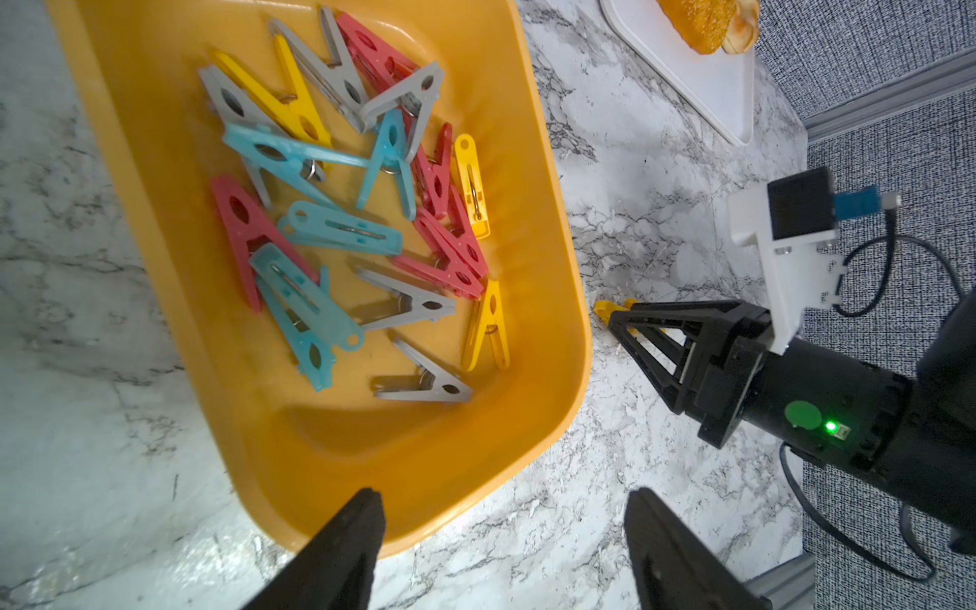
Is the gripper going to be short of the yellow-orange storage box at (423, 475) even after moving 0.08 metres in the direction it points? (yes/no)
no
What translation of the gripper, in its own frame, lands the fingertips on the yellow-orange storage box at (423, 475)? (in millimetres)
35 millimetres to the left; 50 millimetres down; 49 millimetres forward
